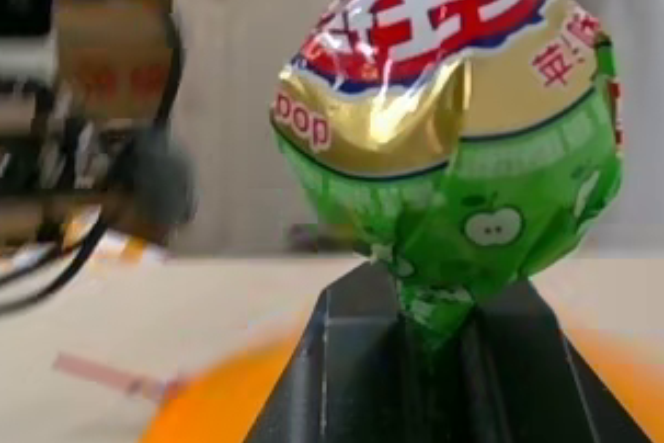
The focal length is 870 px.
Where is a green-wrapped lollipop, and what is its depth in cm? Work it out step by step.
Location: (452, 126)
Endpoints: (327, 229), (590, 14)
Size in the image = sqrt((590 - 327)^2 + (229 - 14)^2) = 340 px
Real size ≈ 2.9 cm
Distance = focal length * real size / size in the image = 870 * 2.9 / 340 = 7.4 cm
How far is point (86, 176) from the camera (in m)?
0.30
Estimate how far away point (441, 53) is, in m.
0.07
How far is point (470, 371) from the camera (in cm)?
7.5
